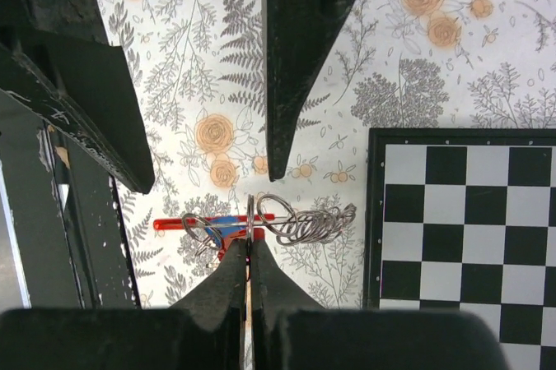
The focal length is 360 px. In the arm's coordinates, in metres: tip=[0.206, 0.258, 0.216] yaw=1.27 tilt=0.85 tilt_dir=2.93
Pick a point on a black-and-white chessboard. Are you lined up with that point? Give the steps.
Black-and-white chessboard: at (482, 196)
Where the gripper would land if lowered vertically: (274, 213)
Offset right in the picture ≈ 0.189 m
Offset up in the picture ≈ 0.016 m
Picture right, in the arm's axes = (cos(yaw), sin(yaw)) = (cos(1.27), sin(1.27)) = (0.296, 0.955)
Picture up, in the arm's axes = (-sin(yaw), cos(yaw)) = (-0.955, 0.296)
Move = offset right · picture right + offset up · picture up = 0.189 · (0.296, 0.955) + 0.016 · (-0.955, 0.296) = (0.041, 0.185) m
Goal = tip + move = (0.206, 0.258) + (0.041, 0.185) = (0.247, 0.443) m
Distance to move = √(0.041² + 0.185²) = 0.189 m
Lined up (within 0.02 m)? 0.189 ≥ 0.02, so no
